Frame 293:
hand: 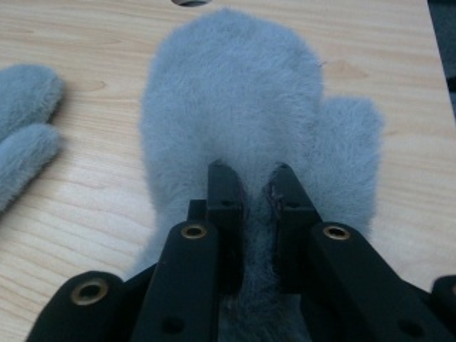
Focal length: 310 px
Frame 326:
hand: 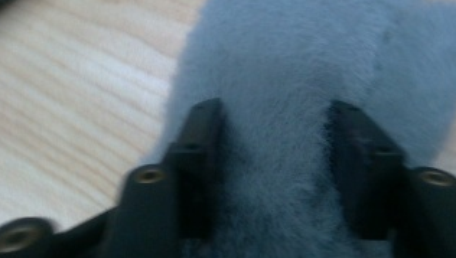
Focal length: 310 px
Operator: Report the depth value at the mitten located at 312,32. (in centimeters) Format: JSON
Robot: {"estimate_cm": 12.2}
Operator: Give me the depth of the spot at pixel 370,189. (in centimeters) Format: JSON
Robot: {"estimate_cm": 7.4}
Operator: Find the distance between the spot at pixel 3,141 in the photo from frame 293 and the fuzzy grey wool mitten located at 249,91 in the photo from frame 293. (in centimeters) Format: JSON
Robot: {"estimate_cm": 17.0}
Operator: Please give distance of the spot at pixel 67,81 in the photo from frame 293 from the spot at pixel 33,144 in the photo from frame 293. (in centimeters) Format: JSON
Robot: {"estimate_cm": 9.2}
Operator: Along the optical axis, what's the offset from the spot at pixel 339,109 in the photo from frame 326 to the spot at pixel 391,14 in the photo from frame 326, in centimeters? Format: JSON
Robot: {"estimate_cm": 3.4}
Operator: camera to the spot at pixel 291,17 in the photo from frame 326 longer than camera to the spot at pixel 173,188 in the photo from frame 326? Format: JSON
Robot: {"estimate": true}
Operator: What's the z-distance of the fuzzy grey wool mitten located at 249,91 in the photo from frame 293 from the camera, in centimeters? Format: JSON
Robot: {"estimate_cm": 11.6}
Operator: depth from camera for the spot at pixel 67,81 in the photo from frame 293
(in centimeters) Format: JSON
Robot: {"estimate_cm": 26.1}
